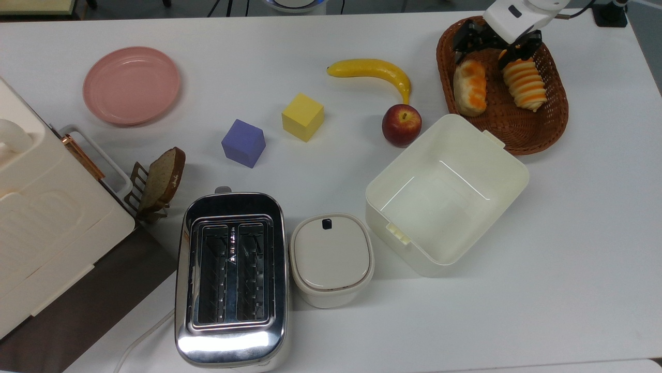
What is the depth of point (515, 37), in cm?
69.1
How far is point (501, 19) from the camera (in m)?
0.687
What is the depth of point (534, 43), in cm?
80.8
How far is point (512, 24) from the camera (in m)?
0.685
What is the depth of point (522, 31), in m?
0.689
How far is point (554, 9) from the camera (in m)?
0.679
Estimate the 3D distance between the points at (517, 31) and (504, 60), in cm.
20.2
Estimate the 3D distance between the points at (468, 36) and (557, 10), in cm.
15.3
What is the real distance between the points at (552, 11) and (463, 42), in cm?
16.3
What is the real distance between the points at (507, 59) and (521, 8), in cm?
19.1
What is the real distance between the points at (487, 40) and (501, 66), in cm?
10.0
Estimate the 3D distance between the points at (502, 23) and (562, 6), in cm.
8.9
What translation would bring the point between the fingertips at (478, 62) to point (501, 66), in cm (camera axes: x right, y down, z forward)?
4.1, 1.0, -0.8
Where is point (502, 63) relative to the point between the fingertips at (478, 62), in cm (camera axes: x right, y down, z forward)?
4.3, 0.6, -1.0
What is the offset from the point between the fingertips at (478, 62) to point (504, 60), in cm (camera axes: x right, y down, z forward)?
4.4, 0.1, -1.8
